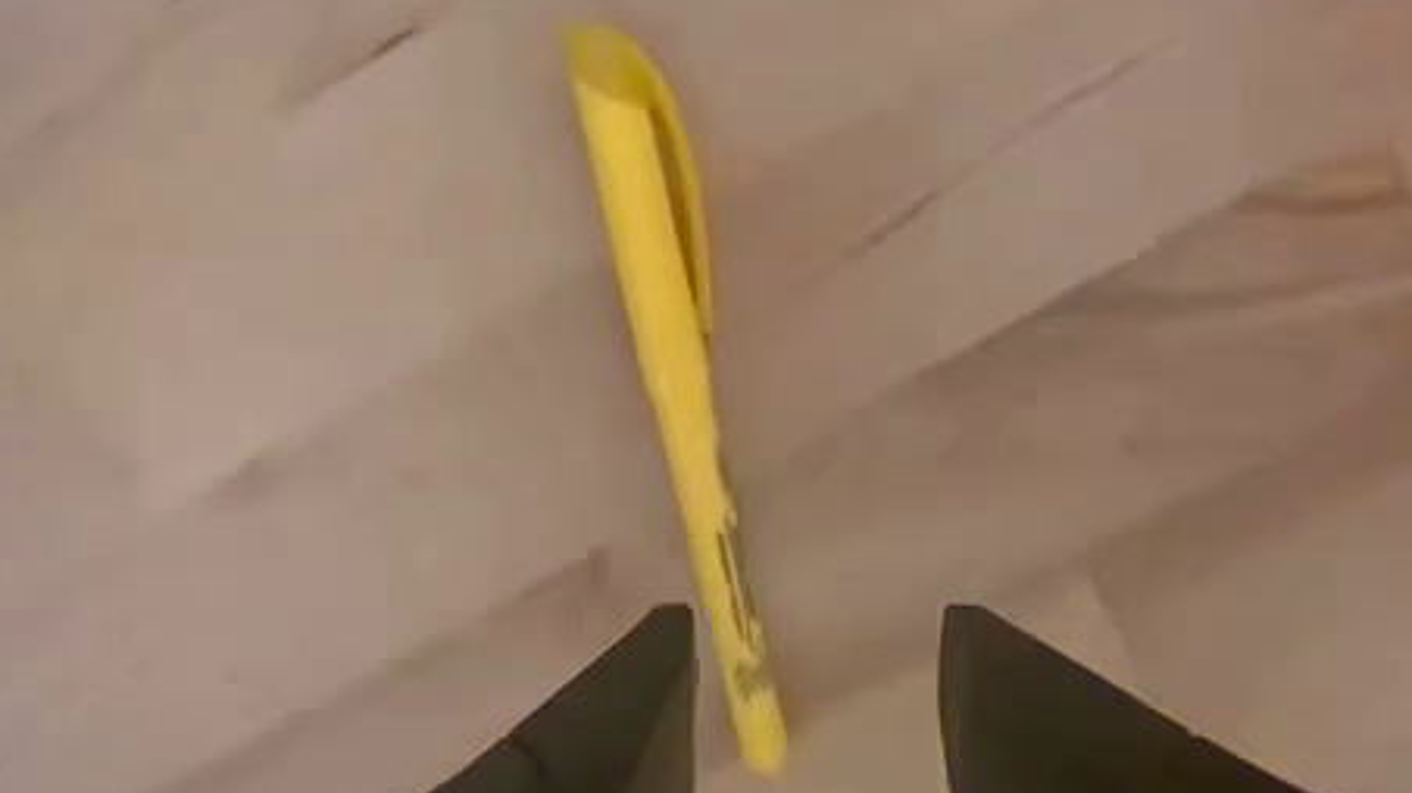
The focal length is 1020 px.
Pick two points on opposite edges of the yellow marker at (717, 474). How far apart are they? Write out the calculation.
Physical span ≈ 13.7 cm
Opposite edges: (610, 28), (785, 757)
Span in the image = sqrt((785 - 610)^2 + (757 - 28)^2) = 750 px
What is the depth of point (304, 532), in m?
0.191
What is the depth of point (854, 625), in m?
0.196
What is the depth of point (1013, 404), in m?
0.185
